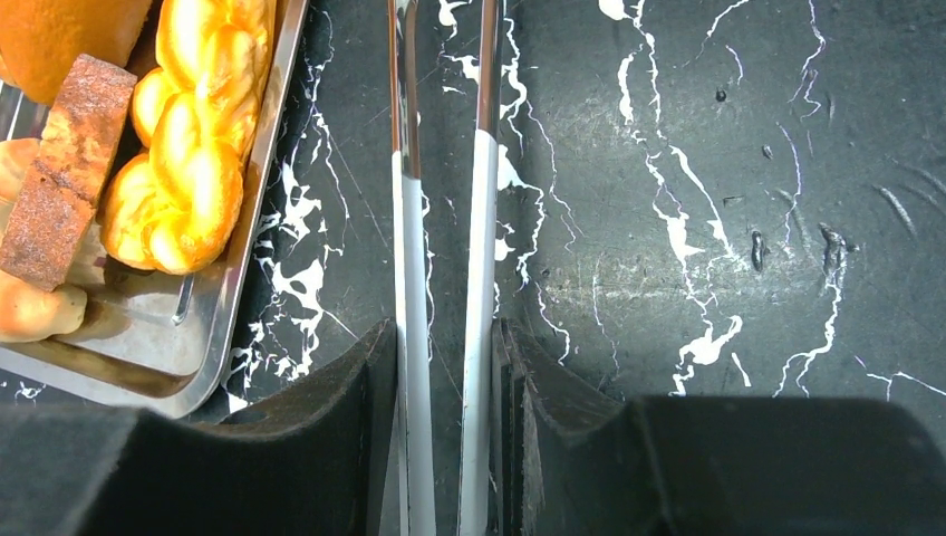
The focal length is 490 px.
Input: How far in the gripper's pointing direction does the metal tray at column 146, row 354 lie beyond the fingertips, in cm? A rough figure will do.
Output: 4 cm
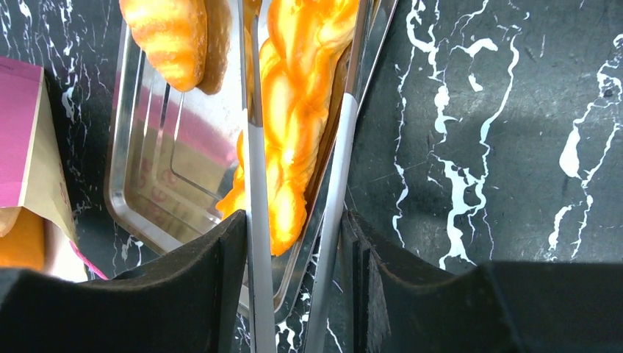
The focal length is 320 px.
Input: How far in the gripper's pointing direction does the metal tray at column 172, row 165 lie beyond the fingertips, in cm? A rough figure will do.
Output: 13 cm
